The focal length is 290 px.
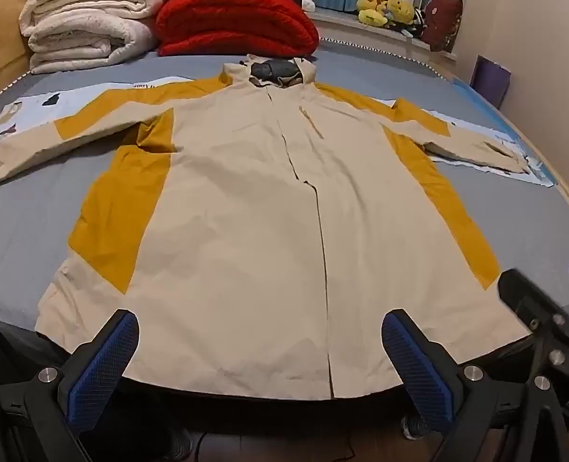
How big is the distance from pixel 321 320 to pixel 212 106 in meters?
0.492

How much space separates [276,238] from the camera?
0.340 m

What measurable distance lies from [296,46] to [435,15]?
107.1 cm

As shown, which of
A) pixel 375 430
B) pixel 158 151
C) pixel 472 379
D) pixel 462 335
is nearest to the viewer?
pixel 472 379

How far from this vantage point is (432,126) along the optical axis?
0.684m

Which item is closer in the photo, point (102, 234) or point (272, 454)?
point (102, 234)

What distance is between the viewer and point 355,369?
25.7 centimetres

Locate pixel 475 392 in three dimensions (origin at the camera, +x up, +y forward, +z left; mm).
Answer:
(-45, 60, -55)

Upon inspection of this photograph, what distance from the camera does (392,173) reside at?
1.613ft

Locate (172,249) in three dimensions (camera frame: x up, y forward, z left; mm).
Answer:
(-21, 312, 127)

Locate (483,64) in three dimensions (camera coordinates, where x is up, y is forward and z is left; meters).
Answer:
(0.896, 1.116, -1.119)

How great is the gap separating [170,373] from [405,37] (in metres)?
1.770

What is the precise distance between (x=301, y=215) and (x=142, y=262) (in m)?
0.197

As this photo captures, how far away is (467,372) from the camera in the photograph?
0.068 m

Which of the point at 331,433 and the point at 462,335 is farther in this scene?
the point at 331,433

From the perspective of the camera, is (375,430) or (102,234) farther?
(375,430)

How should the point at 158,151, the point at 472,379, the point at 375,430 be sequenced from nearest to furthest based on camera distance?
the point at 472,379
the point at 158,151
the point at 375,430

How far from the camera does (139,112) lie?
46.6 centimetres

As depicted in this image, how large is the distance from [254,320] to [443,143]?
0.636 meters

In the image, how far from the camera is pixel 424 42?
1289 mm

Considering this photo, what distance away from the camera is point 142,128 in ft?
1.464

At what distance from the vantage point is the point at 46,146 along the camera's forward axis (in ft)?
1.275

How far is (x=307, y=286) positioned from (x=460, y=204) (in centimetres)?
34.5
